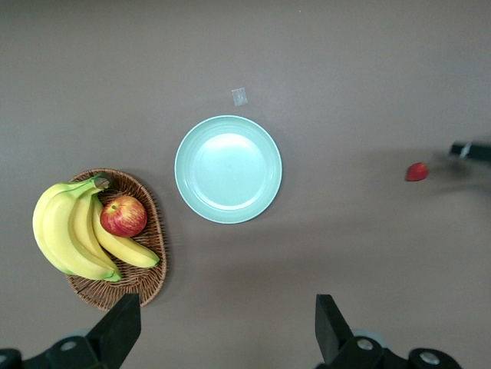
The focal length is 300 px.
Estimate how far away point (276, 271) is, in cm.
58.1
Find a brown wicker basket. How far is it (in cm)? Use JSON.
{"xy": [101, 294], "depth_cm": 58.7}
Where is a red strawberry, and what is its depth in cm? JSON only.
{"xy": [418, 172], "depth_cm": 53.2}
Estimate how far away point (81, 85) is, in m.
0.57
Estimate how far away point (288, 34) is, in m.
0.54
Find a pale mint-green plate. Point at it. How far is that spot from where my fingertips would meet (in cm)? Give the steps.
Where the fingertips would meet: pixel (229, 300), depth ~ 16.4 cm
Pale mint-green plate: pixel (227, 168), depth ~ 56.3 cm
Ahead = object depth - fingertip depth = 56.3 - 16.4 = 39.9 cm
Right of the fingertips ~ -2.8 cm
Down from the fingertips ~ -9.8 cm
Straight-line distance = sqrt(ahead**2 + right**2 + down**2) = sqrt(39.9**2 + (-2.8)**2 + (-9.8)**2) = 41.2 cm
